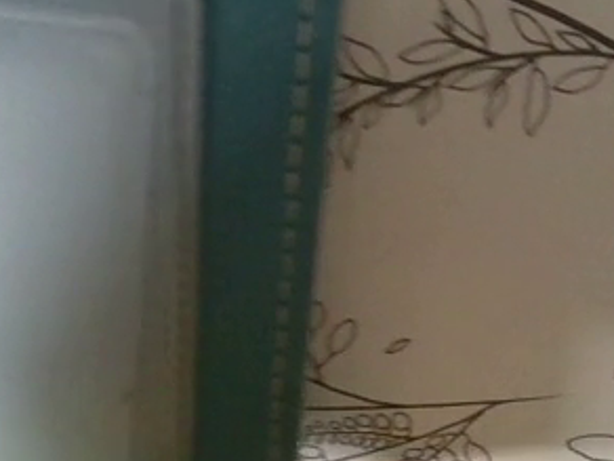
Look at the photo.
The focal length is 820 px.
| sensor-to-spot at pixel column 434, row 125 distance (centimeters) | 8.6 |
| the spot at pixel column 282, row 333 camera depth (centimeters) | 9.3 |
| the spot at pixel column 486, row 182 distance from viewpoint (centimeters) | 8.9 |
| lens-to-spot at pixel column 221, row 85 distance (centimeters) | 8.1 |
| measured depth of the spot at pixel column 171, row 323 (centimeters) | 9.1 |
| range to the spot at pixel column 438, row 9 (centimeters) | 8.1 |
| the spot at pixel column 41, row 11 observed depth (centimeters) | 7.6 |
